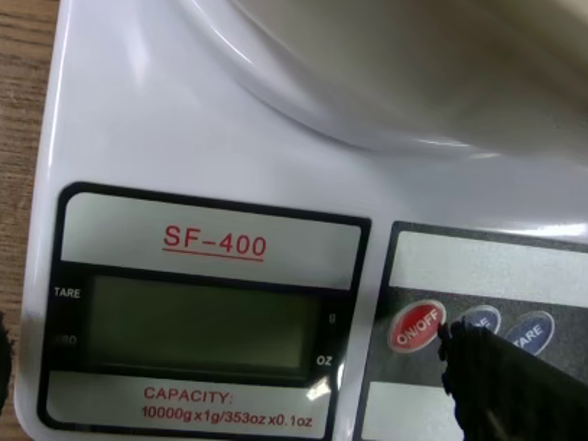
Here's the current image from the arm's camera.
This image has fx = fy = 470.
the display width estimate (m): 0.02
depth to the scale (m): 0.10
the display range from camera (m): 0.10
